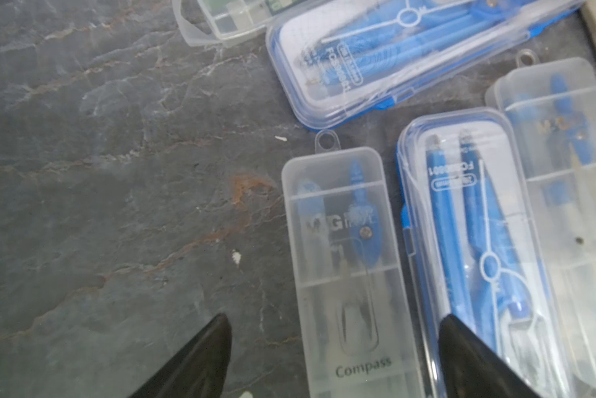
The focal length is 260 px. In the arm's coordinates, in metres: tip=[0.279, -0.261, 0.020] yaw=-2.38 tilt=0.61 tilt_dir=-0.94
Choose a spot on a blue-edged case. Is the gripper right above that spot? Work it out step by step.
Blue-edged case: at (479, 247)
Spot straight below the gripper: (332, 307)
Gap right in the picture: about 0.057 m
Gap up in the picture: about 0.025 m
Picture right, in the arm's axes = (cos(yaw), sin(yaw)) = (cos(-2.38), sin(-2.38)) = (-0.724, -0.690)
Picture up, in the arm's axes = (-sin(yaw), cos(yaw)) = (0.690, -0.724)
Move = gap right * picture right + gap up * picture up = 0.057 * (-0.724, -0.690) + 0.025 * (0.690, -0.724) = (-0.024, -0.057) m
Goal = tip + move = (0.279, -0.261) + (-0.024, -0.057) = (0.255, -0.318) m
Distance to move = sqrt((-0.024)^2 + (-0.057)^2) = 0.062 m
Lined up (within 0.02 m)? 0.062 >= 0.02, so no
